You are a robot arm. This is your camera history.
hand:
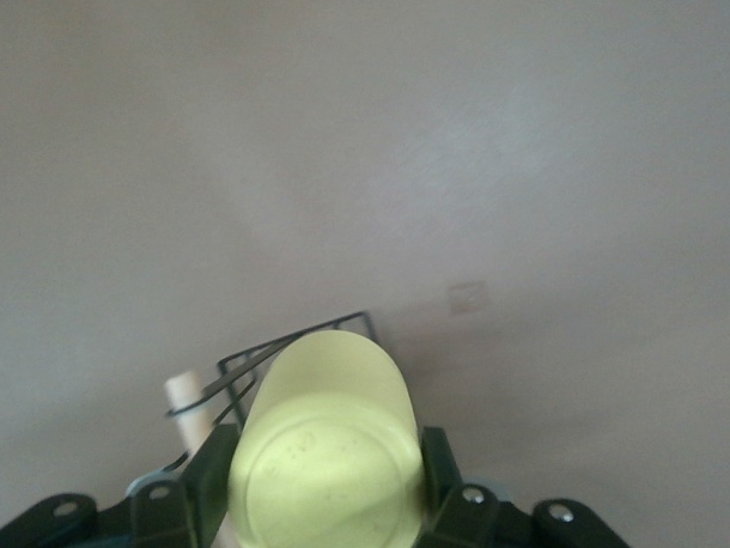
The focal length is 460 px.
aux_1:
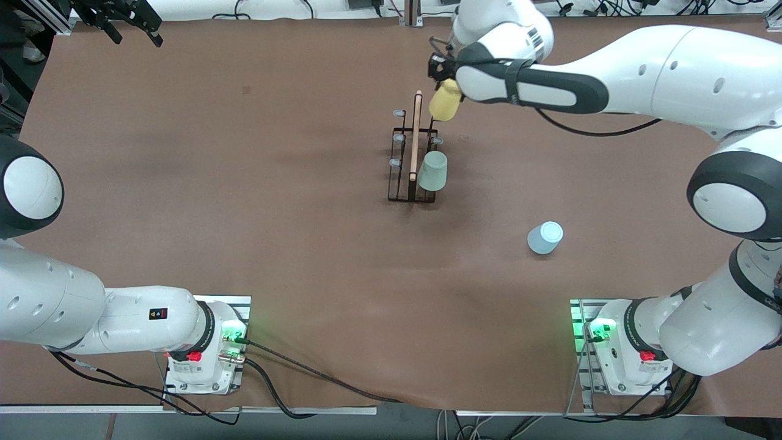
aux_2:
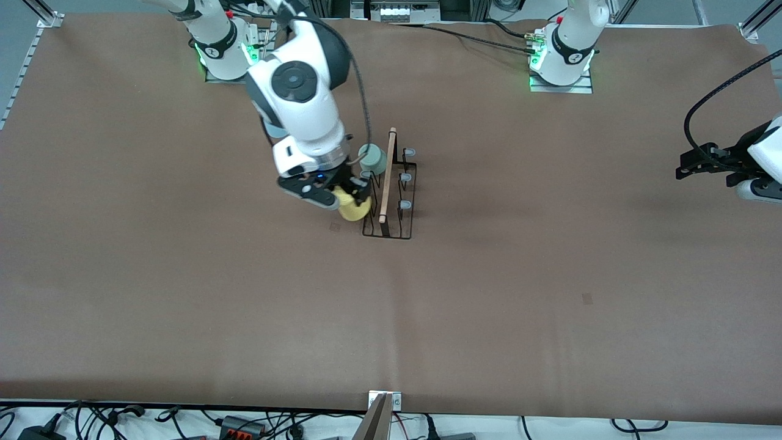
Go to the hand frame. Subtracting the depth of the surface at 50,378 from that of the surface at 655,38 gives -8.4 centimetres.
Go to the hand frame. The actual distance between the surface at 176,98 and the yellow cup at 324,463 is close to 35.6 centimetres.
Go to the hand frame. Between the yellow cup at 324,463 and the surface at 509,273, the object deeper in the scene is the surface at 509,273.
